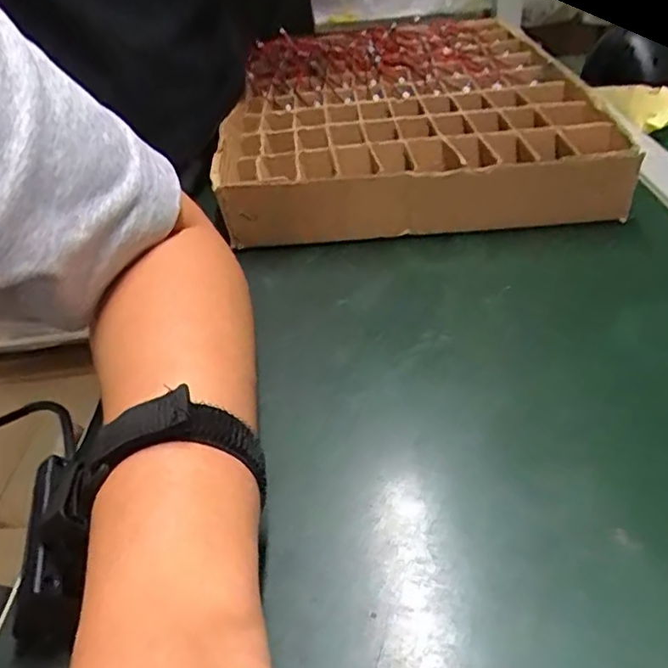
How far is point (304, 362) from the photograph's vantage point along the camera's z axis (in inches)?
13.91

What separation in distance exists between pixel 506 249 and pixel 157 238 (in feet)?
0.81

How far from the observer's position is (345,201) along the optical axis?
0.42 m

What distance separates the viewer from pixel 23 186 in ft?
0.80

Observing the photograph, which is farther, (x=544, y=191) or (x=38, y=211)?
(x=544, y=191)

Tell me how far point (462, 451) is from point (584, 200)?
0.731ft

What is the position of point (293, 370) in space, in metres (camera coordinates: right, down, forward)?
(-0.024, 0.021, 0.345)

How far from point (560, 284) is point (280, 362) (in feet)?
0.61

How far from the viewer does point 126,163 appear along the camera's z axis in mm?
293

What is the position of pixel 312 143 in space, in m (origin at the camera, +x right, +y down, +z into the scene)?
(-0.017, -0.155, 0.488)

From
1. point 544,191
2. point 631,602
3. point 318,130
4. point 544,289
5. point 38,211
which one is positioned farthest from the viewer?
point 318,130

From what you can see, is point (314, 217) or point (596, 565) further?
point (314, 217)

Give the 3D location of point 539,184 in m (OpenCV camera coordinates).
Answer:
(0.144, -0.105, 0.419)

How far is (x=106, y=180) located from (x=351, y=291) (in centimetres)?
18.4

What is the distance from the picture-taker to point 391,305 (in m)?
0.40

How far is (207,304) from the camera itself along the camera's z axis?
29.1 centimetres

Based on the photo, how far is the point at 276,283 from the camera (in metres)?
0.42

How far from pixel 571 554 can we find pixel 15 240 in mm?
261

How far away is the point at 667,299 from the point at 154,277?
0.948 feet

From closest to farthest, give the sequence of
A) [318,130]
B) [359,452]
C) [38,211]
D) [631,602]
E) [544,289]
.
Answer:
[631,602] < [38,211] < [359,452] < [544,289] < [318,130]

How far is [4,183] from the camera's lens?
23.9cm

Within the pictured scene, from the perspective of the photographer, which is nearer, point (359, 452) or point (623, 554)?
point (623, 554)

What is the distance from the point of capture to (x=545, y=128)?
452 millimetres
